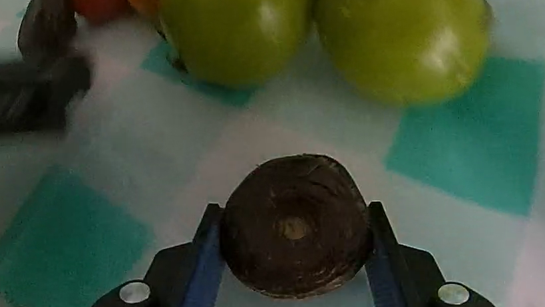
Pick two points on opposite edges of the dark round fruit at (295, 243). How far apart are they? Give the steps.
Actual size ≈ 3.7 cm
Opposite edges: (284, 157), (303, 297)
Size in pixels = √((303 − 284)² + (297 − 157)²) = 141 px
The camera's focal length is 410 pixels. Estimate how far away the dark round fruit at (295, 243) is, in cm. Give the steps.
Distance = focal length × actual size / size in pixels = 410 × 3.7 / 141 = 10.8 cm
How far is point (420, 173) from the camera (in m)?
0.132
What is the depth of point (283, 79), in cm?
15.8
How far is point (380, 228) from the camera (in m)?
0.100
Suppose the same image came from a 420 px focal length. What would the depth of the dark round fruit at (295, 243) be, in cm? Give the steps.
Distance = focal length × actual size / size in pixels = 420 × 3.7 / 141 = 11.0 cm
